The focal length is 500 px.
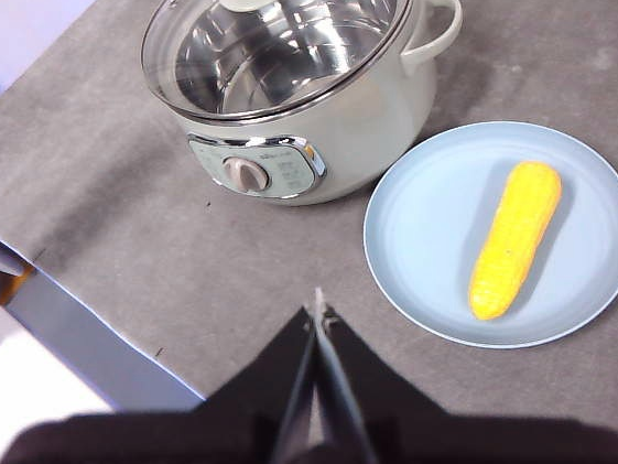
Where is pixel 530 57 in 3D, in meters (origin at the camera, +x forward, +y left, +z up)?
(0.475, -0.214, 0.168)

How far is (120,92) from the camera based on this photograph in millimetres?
671

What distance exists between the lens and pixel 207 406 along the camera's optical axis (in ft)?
0.264

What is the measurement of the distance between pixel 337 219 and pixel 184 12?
23.8 centimetres

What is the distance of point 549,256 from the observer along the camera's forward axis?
377mm

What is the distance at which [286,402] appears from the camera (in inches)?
3.25

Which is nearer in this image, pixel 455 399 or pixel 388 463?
pixel 388 463

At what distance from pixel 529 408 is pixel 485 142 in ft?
0.712

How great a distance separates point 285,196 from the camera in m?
0.424

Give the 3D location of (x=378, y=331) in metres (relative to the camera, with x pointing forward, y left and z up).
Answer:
(0.396, -0.055, -0.079)

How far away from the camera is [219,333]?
0.441 m

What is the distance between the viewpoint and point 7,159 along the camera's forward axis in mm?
677

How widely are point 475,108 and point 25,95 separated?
64.8 centimetres

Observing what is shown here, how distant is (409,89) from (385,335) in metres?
0.197

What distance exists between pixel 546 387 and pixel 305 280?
0.664ft

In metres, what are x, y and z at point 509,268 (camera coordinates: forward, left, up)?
(0.350, -0.141, -0.026)

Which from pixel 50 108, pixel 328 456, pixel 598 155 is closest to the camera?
pixel 328 456

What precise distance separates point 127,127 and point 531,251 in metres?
0.496

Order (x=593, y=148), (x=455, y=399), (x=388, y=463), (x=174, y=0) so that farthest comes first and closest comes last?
1. (x=174, y=0)
2. (x=593, y=148)
3. (x=455, y=399)
4. (x=388, y=463)

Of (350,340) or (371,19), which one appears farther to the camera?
(371,19)

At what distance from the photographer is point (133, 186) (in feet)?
1.873

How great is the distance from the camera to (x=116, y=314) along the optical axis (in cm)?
48.9

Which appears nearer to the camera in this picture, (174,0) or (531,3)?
(174,0)
